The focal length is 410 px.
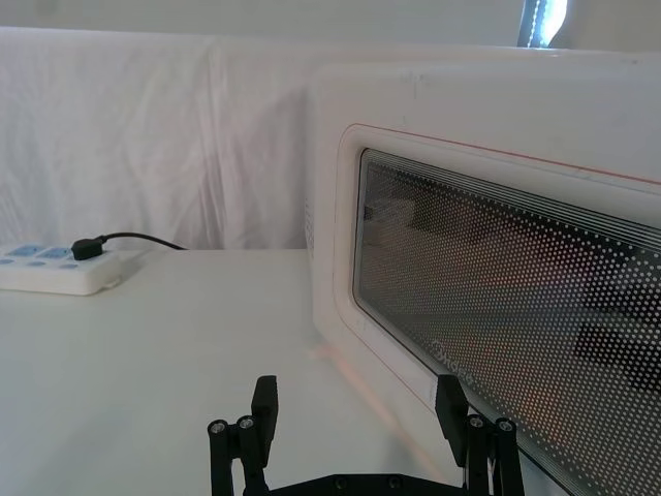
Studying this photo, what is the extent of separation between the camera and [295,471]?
0.261 metres

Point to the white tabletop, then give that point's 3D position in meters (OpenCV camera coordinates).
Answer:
[146, 352], at (-0.172, 0.097, 0.374)

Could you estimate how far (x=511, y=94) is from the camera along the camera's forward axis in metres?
0.174

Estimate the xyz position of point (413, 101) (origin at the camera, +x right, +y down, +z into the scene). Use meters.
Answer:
(0.045, -0.082, 0.228)

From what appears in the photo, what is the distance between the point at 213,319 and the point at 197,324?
0.057 ft

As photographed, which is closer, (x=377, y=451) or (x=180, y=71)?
(x=377, y=451)

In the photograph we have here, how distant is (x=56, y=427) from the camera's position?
0.289 metres

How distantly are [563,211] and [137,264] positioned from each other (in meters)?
0.533

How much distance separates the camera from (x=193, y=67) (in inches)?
23.18

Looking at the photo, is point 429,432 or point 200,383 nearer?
point 429,432

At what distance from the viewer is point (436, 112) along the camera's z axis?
0.214 m

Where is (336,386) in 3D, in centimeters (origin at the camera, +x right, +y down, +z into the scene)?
(0.2, 11.5, 33.9)

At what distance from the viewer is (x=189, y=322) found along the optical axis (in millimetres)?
424

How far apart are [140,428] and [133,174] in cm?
44.9

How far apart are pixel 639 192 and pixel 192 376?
330 mm

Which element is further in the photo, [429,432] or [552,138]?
[429,432]

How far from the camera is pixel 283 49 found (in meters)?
0.597

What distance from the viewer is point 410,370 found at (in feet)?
0.882
